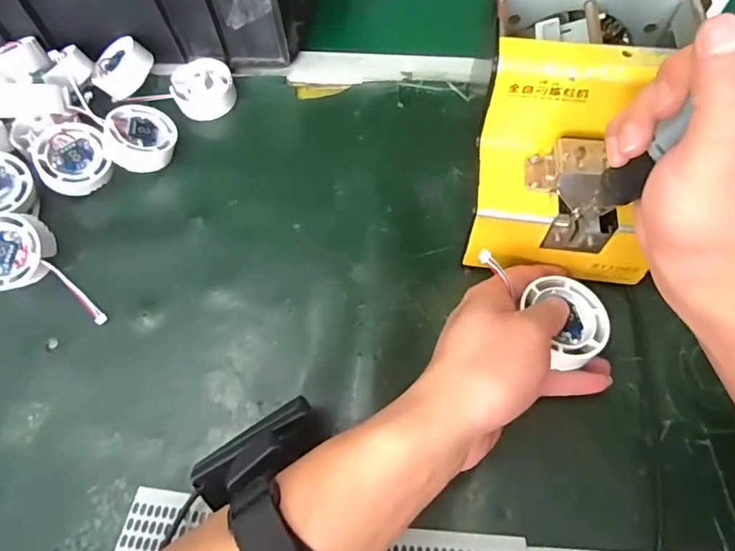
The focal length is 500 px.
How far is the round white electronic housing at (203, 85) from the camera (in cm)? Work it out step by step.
Edges: (169, 90), (236, 90)
Physical span ≈ 6.3 cm
Apparent span = 236 - 169 = 67 px
Distance from the camera = focal length * physical span / apparent span = 500 * 6.3 / 67 = 47.0 cm
